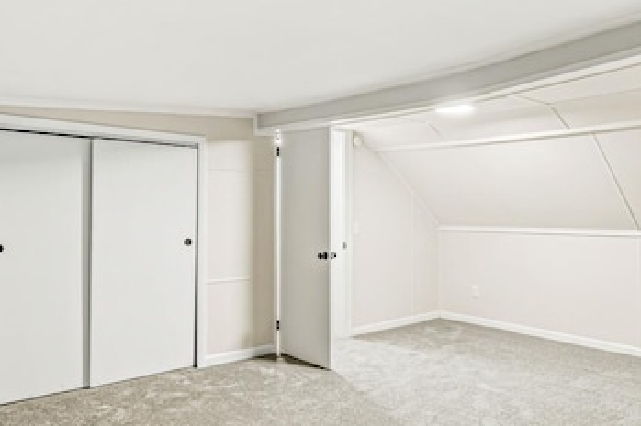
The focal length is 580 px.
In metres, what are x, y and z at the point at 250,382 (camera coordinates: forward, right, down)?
(4.55, -0.50, 1.28)

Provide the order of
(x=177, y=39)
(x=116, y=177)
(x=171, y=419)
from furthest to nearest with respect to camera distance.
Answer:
1. (x=116, y=177)
2. (x=171, y=419)
3. (x=177, y=39)

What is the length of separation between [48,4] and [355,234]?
389 cm

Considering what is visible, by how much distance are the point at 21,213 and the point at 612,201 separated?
4.45 metres

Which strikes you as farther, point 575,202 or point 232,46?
point 575,202

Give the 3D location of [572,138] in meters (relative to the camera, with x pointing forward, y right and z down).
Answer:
(4.34, 1.98, -0.59)

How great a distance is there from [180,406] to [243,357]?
3.97ft

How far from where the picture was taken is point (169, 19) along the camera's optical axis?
2695 mm

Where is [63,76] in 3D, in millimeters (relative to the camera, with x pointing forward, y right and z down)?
(3820, -1485, -809)

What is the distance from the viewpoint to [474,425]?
3.38 meters

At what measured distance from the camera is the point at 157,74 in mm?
3777

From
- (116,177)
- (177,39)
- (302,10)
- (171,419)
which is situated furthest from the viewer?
(116,177)

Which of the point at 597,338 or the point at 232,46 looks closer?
the point at 232,46

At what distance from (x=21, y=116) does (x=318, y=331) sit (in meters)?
2.62

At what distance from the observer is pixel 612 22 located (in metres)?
2.49

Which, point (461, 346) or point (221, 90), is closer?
point (221, 90)

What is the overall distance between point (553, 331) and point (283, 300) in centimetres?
257

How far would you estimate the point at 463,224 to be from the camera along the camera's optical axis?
6.28 meters

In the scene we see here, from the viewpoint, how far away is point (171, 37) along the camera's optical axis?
2.98 meters

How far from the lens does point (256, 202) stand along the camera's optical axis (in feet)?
17.7

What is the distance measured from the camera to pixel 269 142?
5.44 m

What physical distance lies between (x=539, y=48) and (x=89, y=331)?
3739 mm

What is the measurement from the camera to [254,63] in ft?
11.5
